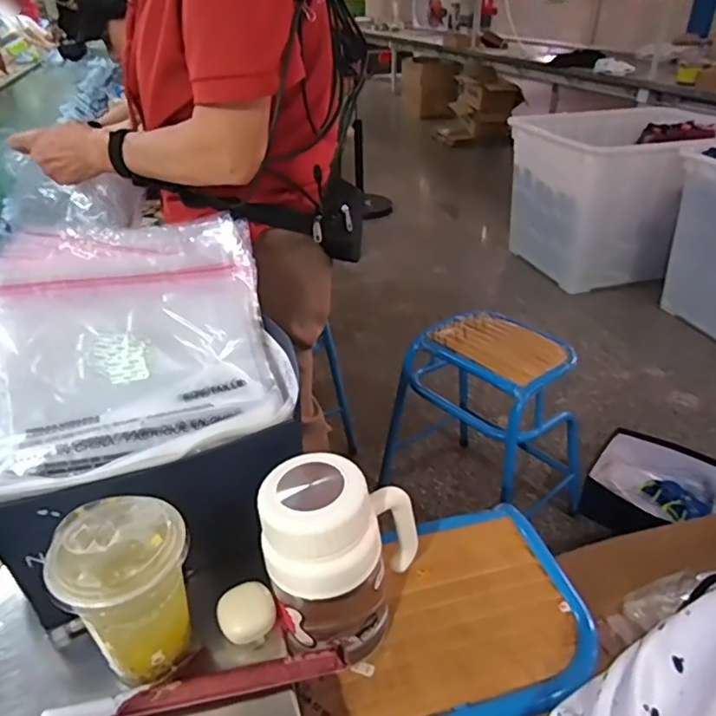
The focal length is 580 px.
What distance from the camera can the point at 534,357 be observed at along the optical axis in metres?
1.20

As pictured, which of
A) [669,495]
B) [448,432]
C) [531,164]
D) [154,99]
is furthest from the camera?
[531,164]

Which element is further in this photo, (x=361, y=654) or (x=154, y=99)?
(x=154, y=99)

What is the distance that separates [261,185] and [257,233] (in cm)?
7.0

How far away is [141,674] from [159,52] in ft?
2.11

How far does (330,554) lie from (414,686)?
0.17m

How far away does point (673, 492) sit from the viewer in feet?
4.76

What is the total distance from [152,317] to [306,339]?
310 millimetres

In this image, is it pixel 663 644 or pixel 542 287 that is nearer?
pixel 663 644

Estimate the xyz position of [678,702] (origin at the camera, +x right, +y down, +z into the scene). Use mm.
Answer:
(149, 160, 268)

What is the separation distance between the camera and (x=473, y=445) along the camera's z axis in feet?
5.52

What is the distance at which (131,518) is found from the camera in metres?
0.42

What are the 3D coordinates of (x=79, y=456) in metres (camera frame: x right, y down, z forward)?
(-0.255, 0.090, 0.526)

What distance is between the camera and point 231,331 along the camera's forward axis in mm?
673

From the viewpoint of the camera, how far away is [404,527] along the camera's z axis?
1.768ft

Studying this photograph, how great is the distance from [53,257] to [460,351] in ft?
2.76

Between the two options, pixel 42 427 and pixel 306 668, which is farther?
pixel 42 427

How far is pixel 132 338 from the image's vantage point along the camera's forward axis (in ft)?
2.09

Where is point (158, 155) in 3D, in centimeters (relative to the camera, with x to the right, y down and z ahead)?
(-23.7, -24.1, 68.4)

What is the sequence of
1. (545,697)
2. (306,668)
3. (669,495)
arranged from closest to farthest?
1. (306,668)
2. (545,697)
3. (669,495)

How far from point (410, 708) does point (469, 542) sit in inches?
7.36

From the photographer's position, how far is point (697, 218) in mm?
1911

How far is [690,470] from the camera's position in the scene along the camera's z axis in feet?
4.74
